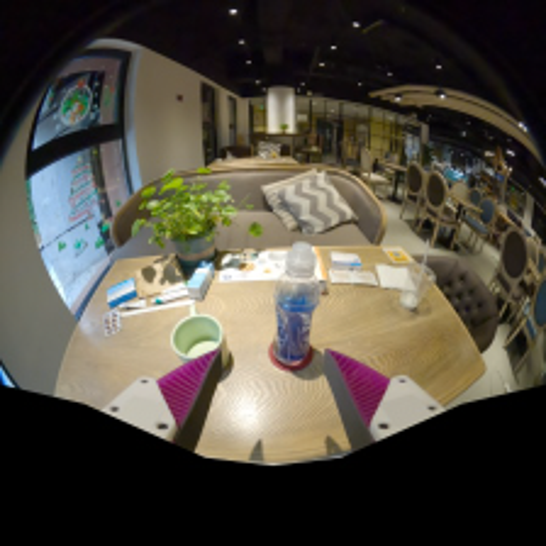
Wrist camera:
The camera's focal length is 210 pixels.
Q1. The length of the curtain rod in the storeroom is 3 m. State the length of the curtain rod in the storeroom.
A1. 3 m

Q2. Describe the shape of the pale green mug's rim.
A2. The mug's rim is round.

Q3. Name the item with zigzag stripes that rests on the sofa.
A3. It is a cushion with grey and white zigzag stripes.

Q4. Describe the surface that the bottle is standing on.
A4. A light wooden table, on a red coaster

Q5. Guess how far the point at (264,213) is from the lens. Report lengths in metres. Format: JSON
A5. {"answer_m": 1.52}

